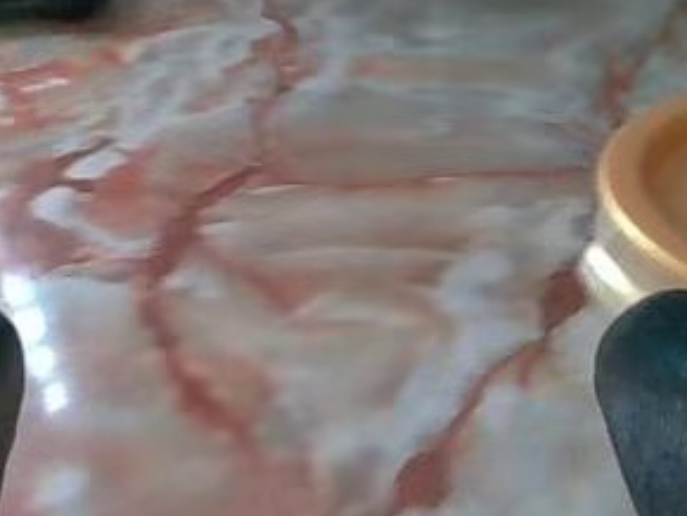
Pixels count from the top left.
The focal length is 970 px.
I need the actual distance from the spot at (257,17) to the spot at (361,162), not the on-screen one. Reply in plain English.
Approximately 0.185 m.
Is the spot at (257,17) nearer than 0.8 m to the camera or not? (yes/no)
yes
What depth would a depth sensor at the camera report for the spot at (259,169)? Reply in plain English.
The depth is 0.353 m.
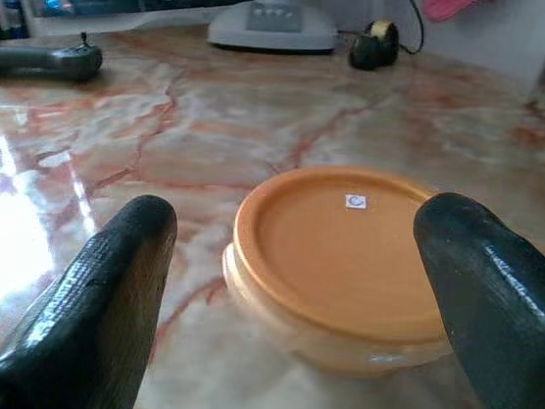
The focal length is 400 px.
I need the actual distance from the spot at (219,37) to the spot at (123,264), not the on-screen one. Reply in plain English.
Approximately 0.622 m.
Is the spot at (412,162) nearer than 0.2 m to the camera or not? (yes/no)
no
What depth would a depth sensor at the camera report for the spot at (123,264)? Reply in plain English.
The depth is 0.071 m.
